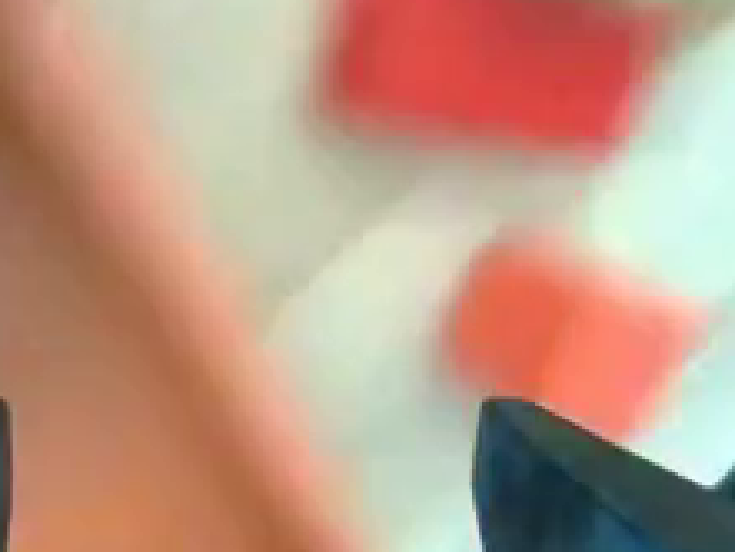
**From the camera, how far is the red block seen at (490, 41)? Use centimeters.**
20.4

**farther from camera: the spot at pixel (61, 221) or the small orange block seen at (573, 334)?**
small orange block seen at (573, 334)

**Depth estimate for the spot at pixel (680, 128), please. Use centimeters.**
26.0

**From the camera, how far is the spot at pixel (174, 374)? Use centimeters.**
21.0

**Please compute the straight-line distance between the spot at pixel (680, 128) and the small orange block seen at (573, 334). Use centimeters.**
6.6

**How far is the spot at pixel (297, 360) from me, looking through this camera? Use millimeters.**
226

